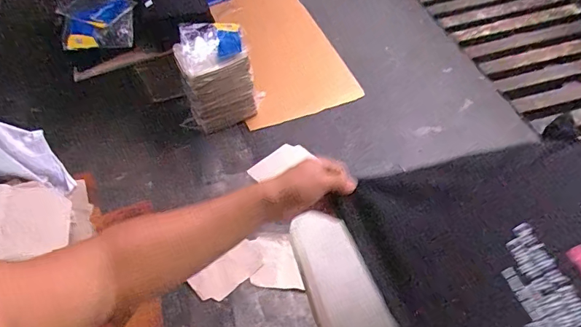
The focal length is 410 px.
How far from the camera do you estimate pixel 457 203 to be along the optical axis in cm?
53.7

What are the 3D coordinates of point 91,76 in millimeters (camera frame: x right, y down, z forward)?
(-914, -396, 1817)

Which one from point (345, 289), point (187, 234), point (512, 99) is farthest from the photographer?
point (512, 99)

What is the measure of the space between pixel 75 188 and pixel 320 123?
4.016 feet

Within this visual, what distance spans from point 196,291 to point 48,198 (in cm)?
64.7

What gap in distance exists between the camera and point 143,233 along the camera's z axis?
42.8 centimetres

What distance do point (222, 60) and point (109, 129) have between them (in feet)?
2.550

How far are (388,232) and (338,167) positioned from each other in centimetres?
11.0

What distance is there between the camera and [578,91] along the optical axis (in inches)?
80.57

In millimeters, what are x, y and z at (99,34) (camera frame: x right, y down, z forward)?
(-860, -578, 1791)

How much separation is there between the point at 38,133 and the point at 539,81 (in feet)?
7.127

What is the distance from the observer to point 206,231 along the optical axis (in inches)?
18.66

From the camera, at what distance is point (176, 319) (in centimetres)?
135.2

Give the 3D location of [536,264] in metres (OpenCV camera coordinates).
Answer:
(0.289, 0.121, 0.502)

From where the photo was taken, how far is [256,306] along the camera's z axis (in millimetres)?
1365

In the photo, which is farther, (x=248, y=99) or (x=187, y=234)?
(x=248, y=99)

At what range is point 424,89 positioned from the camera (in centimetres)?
213.2

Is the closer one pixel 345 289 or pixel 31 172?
pixel 345 289

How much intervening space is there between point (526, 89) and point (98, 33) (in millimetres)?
2023

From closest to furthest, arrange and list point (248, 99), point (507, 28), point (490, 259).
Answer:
1. point (490, 259)
2. point (248, 99)
3. point (507, 28)

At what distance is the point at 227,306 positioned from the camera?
1374mm

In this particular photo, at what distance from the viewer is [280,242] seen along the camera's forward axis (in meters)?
1.497

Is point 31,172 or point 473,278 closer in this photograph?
point 473,278
